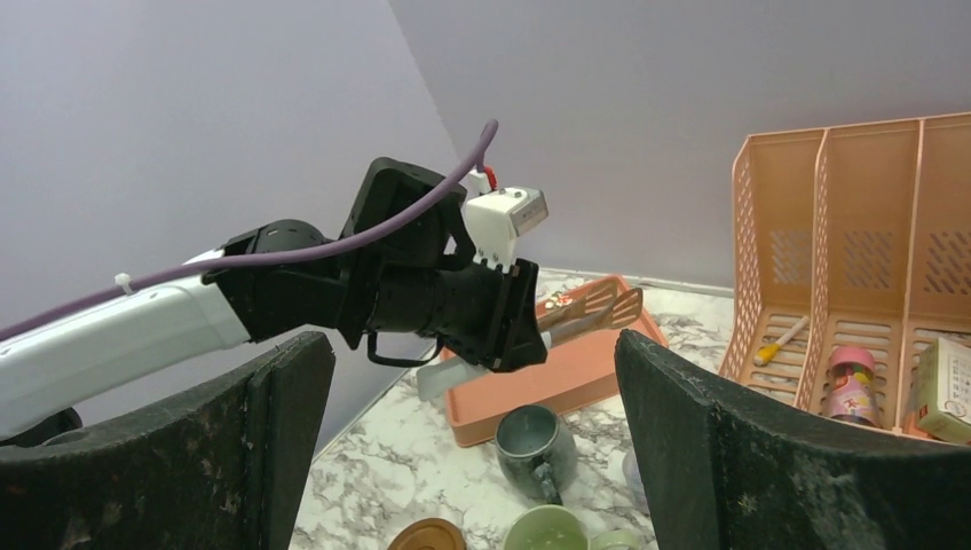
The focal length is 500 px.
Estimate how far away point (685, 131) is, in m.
0.688
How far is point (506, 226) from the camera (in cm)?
39.7
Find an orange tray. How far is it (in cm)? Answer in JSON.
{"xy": [568, 383], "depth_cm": 73.1}
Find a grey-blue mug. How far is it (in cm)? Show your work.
Position in the image: (534, 438)
Endpoints: (497, 433), (574, 470)
Size in the image = sqrt((574 - 497)^2 + (470 - 433)^2) = 85 px
Actual size ≈ 10.1 cm
Depth = focal length * actual size / size in the image = 500 * 10.1 / 85 = 59.4 cm
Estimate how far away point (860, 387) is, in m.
0.528
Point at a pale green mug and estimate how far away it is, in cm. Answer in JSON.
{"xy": [547, 527], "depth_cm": 50.2}
